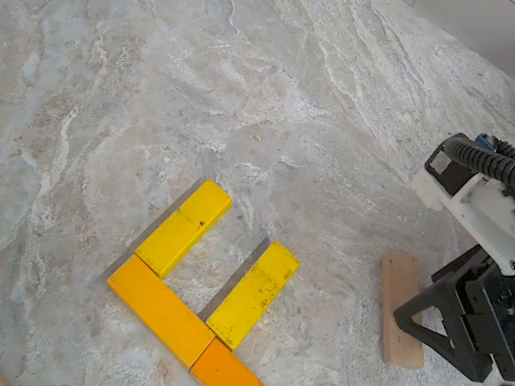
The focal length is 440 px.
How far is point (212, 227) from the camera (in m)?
0.388
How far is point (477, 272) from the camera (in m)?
0.279
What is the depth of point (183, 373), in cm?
32.4
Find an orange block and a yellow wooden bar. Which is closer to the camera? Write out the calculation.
Orange block: at (220, 370), depth: about 31.7 cm
Yellow wooden bar: at (207, 205), depth: about 38.1 cm
Compare the depths: 31.7 < 38.1
Closer: orange block
